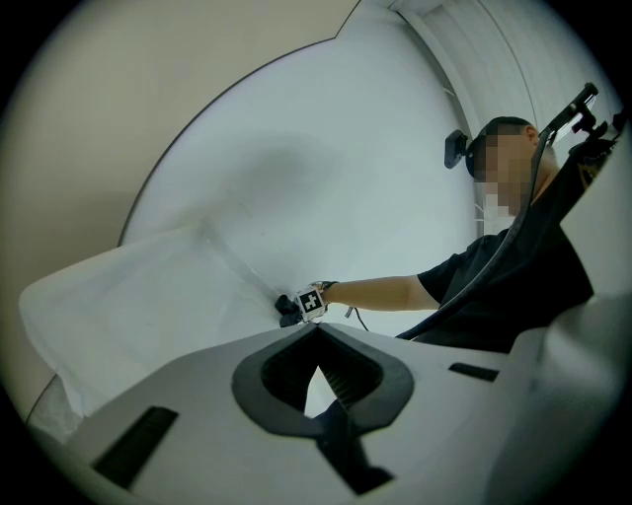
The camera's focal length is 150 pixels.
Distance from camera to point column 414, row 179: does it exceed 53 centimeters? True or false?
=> True
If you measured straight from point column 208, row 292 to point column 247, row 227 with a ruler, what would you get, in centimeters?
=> Approximately 25.1 centimeters
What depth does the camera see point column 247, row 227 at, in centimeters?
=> Approximately 49.7 centimeters
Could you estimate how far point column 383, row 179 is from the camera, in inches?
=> Approximately 24.7 inches
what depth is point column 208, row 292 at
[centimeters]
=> Approximately 36.1 centimeters
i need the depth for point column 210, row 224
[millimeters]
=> Approximately 448 millimeters
